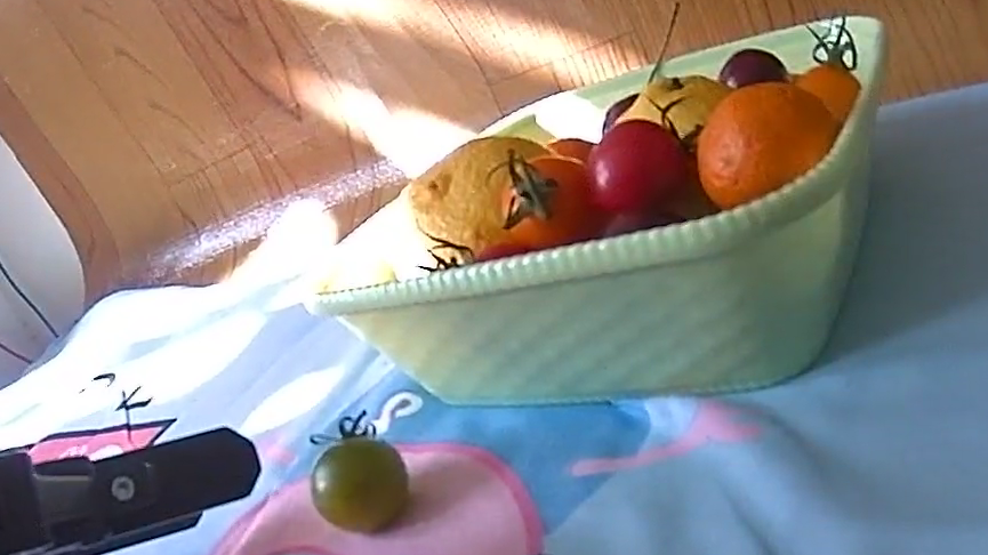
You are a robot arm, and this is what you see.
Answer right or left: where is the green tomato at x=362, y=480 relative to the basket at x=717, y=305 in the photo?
Left
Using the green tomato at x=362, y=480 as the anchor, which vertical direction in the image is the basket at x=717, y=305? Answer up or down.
Up
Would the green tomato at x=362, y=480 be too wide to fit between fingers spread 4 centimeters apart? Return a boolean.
False
